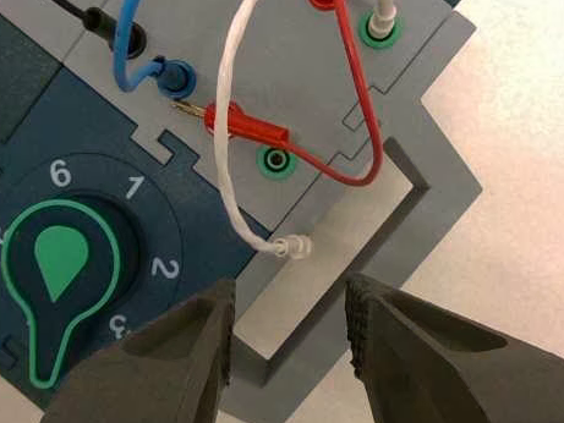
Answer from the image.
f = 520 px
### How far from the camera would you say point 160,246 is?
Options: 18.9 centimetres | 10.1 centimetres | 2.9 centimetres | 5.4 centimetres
18.9 centimetres

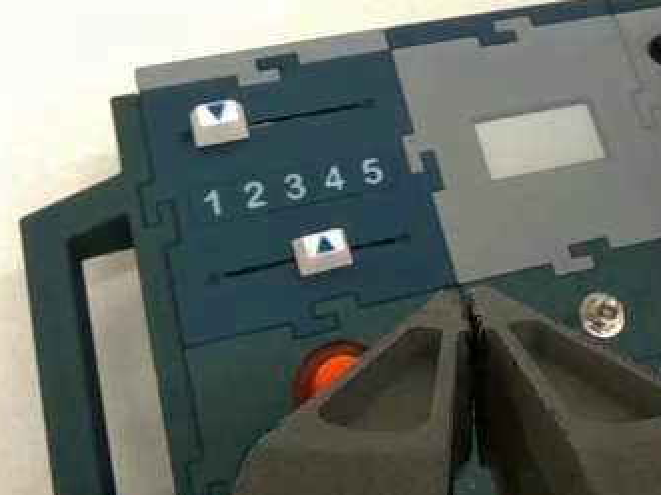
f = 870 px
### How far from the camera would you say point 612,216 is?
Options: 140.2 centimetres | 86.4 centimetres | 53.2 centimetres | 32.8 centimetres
32.8 centimetres

